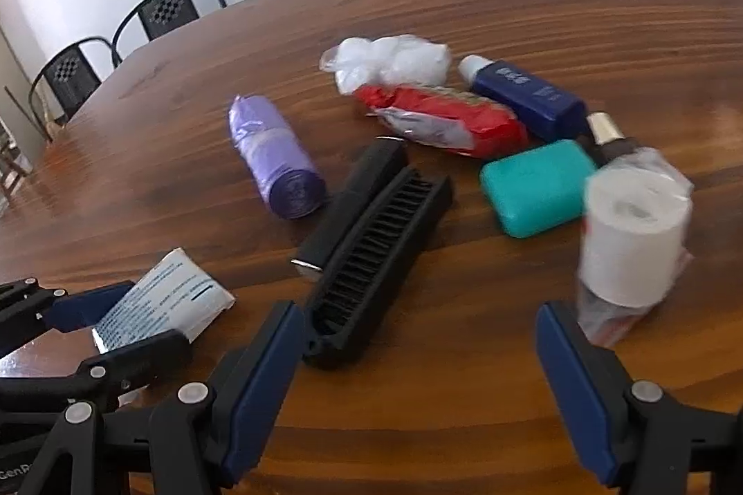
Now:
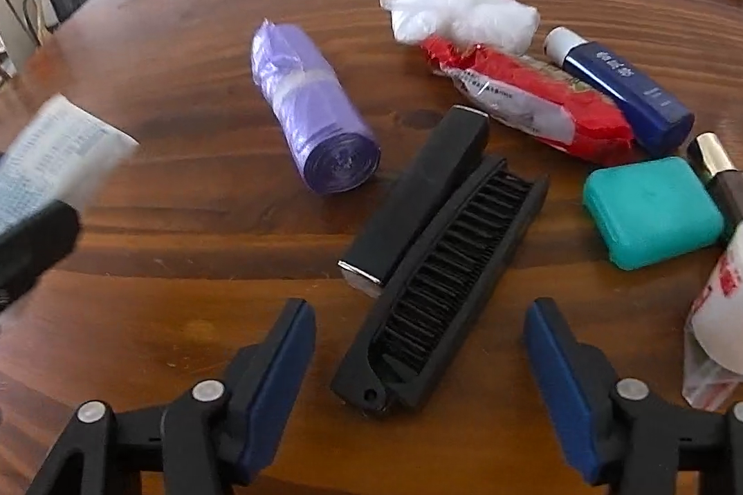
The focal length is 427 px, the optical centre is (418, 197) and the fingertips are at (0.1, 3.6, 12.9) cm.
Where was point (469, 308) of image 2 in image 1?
[382, 279]
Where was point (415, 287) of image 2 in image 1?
[345, 270]
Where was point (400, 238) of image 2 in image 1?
[334, 238]
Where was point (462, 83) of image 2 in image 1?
[386, 118]
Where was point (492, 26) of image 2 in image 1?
[408, 68]
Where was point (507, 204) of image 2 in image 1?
[414, 202]
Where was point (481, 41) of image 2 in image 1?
[401, 82]
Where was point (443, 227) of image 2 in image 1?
[364, 225]
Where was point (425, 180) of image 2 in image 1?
[353, 195]
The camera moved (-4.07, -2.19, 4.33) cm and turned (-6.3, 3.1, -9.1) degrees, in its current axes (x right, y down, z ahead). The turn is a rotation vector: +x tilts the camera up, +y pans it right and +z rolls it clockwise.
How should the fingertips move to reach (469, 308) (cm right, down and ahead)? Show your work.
In image 1: (382, 279)
Lens distortion: small
Corrected for the turn = (382, 279) rotated by (6.3, -3.1, 9.1) degrees = (351, 223)
Disparity in x = 351 − 469 = -118 px
Pixels from centre = 351 − 418 = -67 px
Depth = (focal length × move right − pixels from centre × move ahead) ÷ disparity = (427 × (-4.07) − (-67) × 4.33) ÷ (-118) = (-1737.89 − (-290.11)) ÷ (-118) = -1447.78 ÷ (-118) = 12.3 cm
Right of the camera = (x − centre x) × depth ÷ focal length = (469 − 418) × 12.3 ÷ 427 = 1.5 cm
Down from the camera = (y − centre y) × depth ÷ focal length = (308 − 197) × 12.3 ÷ 427 = 3.2 cm
Offset = (right, down, depth) − fingertips = (1.5, 3.2, 12.3) − (0.1, 3.6, 12.9) = (1.4, -0.4, -0.6) cm
Between the fingers? yes
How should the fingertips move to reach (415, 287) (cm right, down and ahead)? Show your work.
In image 1: (345, 270)
Lens distortion: small
Corrected for the turn = (345, 270) rotated by (6.3, -3.1, 9.1) degrees = (315, 209)
Disparity in x = 315 − 415 = -100 px
Pixels from centre = 315 − 418 = -103 px
Depth = (focal length × move right − pixels from centre × move ahead) ÷ disparity = (427 × (-4.07) − (-103) × 4.33) ÷ (-100) = (-1737.89 − (-445.99)) ÷ (-100) = -1291.9 ÷ (-100) = 12.9 cm
Right of the camera = (x − centre x) × depth ÷ focal length = (415 − 418) × 12.9 ÷ 427 = -0.1 cm
Down from the camera = (y − centre y) × depth ÷ focal length = (287 − 197) × 12.9 ÷ 427 = 2.7 cm
Offset = (right, down, depth) − fingertips = (-0.1, 2.7, 12.9) − (0.1, 3.6, 12.9) = (-0.2, -0.9, 0.0) cm
Between the fingers? yes
